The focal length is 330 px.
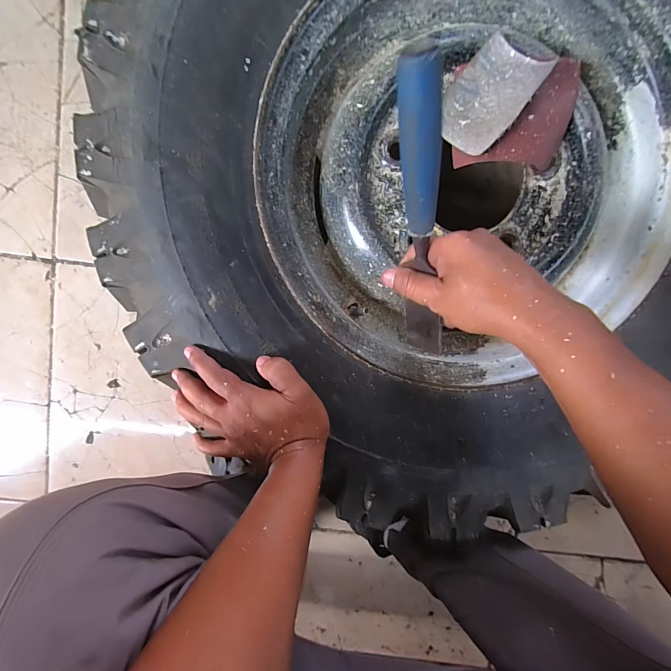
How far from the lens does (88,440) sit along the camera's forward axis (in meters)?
0.547

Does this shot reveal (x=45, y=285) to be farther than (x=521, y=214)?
Yes

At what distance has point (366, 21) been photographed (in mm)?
352

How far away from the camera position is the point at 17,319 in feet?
1.719

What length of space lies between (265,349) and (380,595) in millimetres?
556

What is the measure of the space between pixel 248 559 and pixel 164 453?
0.426 meters

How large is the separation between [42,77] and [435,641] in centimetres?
111.4

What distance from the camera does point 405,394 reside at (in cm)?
35.5

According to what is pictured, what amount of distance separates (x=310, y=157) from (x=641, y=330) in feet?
1.310

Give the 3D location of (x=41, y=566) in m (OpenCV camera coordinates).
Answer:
(-0.136, 0.106, 0.154)

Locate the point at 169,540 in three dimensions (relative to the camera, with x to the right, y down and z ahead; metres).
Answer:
(-0.107, 0.132, 0.215)

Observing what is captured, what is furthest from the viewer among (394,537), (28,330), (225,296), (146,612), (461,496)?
(28,330)

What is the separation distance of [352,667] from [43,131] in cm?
79.3

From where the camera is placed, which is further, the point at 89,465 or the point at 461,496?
the point at 89,465

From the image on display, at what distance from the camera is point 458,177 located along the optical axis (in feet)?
1.658

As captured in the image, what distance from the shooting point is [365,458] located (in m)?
0.344

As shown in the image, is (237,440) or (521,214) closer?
(237,440)

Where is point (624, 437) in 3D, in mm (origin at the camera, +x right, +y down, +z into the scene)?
(171, 60, 198)

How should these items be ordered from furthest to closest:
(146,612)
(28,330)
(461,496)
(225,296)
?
(28,330)
(461,496)
(225,296)
(146,612)

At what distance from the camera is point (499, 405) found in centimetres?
35.6

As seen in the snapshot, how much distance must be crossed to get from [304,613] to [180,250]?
661mm

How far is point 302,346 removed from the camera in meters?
0.337

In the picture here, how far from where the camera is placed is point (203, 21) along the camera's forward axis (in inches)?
11.34
